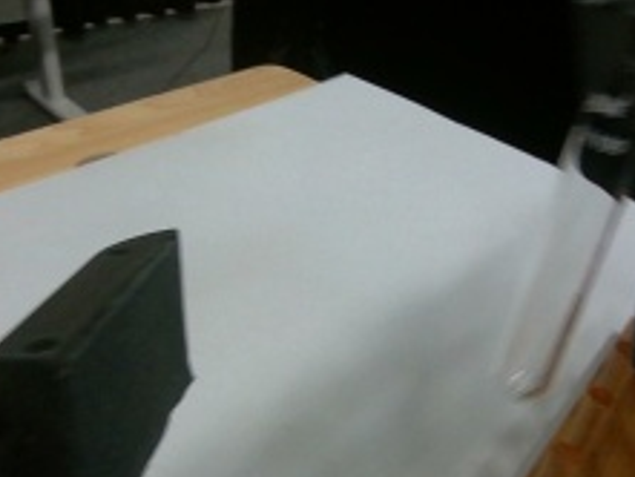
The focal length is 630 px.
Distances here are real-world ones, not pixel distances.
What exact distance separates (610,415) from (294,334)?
0.529 ft

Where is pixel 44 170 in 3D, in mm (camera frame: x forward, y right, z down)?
(454, -193, -48)

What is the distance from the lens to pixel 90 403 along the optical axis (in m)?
0.072

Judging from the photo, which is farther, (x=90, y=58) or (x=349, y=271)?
(x=90, y=58)

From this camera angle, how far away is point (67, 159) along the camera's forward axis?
46.9 cm

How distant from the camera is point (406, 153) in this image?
0.488 meters

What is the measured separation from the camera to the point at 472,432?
0.915 ft

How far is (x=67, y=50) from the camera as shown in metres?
2.128

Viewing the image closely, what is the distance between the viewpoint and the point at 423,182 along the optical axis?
0.455 meters

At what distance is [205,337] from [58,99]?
1.642 meters

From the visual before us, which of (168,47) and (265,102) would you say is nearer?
(265,102)

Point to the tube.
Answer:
(570,262)

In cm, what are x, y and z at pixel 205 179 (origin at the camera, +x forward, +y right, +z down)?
(42.9, -7.5, -4.0)

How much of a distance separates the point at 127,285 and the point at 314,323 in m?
0.250

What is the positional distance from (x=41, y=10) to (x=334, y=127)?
4.582 ft

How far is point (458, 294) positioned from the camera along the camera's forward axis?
0.355 meters

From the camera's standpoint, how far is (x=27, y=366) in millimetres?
67

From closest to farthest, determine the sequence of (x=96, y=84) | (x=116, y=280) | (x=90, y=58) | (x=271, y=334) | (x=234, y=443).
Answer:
(x=116, y=280) → (x=234, y=443) → (x=271, y=334) → (x=96, y=84) → (x=90, y=58)
